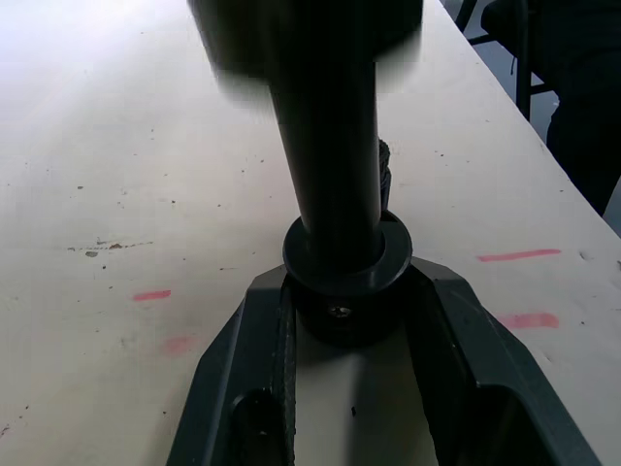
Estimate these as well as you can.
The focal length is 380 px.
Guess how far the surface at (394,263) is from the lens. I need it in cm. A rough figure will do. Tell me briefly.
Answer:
The surface at (394,263) appears at a camera distance of 8 centimeters.
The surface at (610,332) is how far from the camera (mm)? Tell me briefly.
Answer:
The surface at (610,332) lies at roughly 86 millimeters from the camera.
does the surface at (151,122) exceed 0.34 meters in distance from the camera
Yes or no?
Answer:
No.
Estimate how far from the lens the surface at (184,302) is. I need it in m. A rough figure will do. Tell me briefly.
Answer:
The camera sees the surface at (184,302) at a depth of 0.10 meters.
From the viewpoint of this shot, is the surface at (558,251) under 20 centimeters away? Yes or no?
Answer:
Yes.
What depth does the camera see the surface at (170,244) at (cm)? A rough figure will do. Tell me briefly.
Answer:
Relative to the camera, the surface at (170,244) sits at a depth of 12 centimeters.
